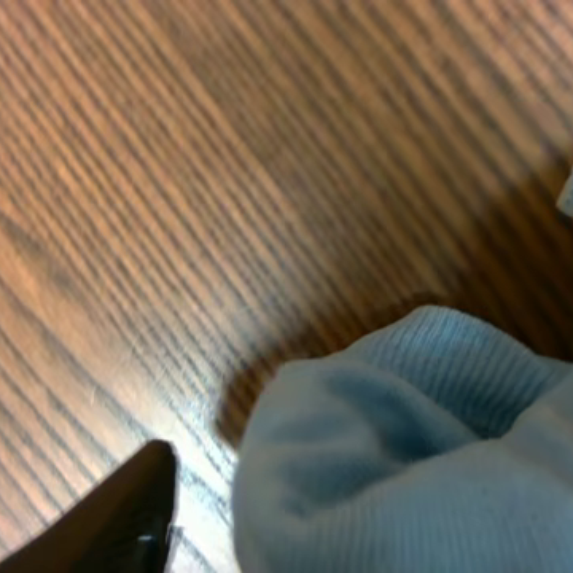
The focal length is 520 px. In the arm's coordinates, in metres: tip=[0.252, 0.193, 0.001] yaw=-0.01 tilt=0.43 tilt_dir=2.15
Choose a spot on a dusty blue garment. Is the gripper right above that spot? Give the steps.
Dusty blue garment: pixel (449, 452)
Where the gripper would land: (281, 471)
Offset right in the picture ≈ 0.029 m
Offset up in the picture ≈ 0.010 m
Picture right, in the arm's axes = (cos(yaw), sin(yaw)) = (cos(-0.01), sin(-0.01)) = (1.000, -0.010)
Picture up, in the arm's axes = (-sin(yaw), cos(yaw)) = (0.010, 1.000)
Move = offset right × picture right + offset up × picture up = 0.029 × (1.000, -0.010) + 0.010 × (0.010, 1.000) = (0.029, 0.010) m
New position = tip + move = (0.252, 0.193) + (0.029, 0.010) = (0.281, 0.203) m
Length of the move = √(0.029² + 0.010²) = 0.031 m
Lined up (within 0.02 m)? 0.031 ≥ 0.02, so no
